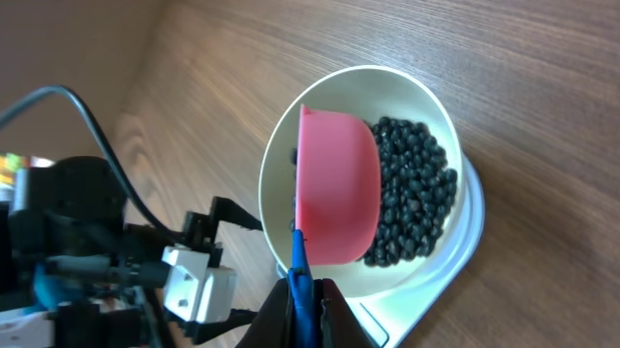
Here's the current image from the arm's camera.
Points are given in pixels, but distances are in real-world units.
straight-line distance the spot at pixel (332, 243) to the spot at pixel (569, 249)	19.5 centimetres.
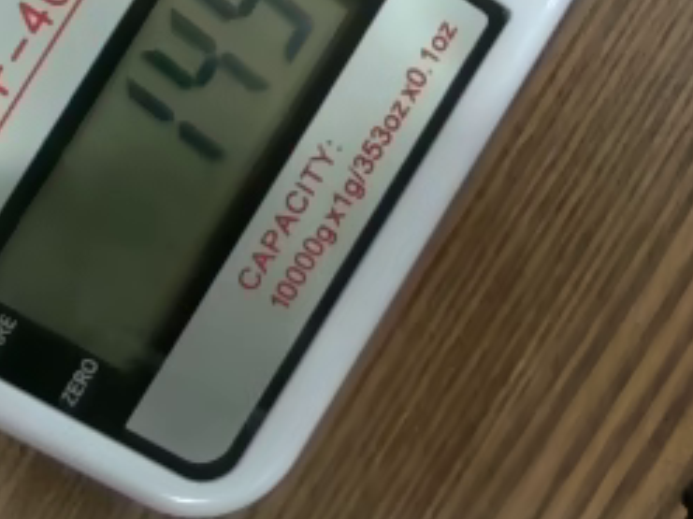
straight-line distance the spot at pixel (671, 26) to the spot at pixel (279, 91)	6.2 centimetres.
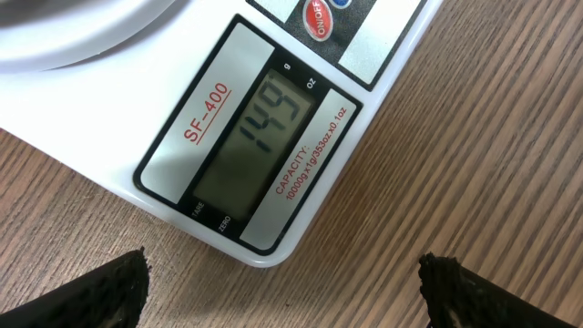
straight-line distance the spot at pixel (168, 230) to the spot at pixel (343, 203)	7.4 centimetres.
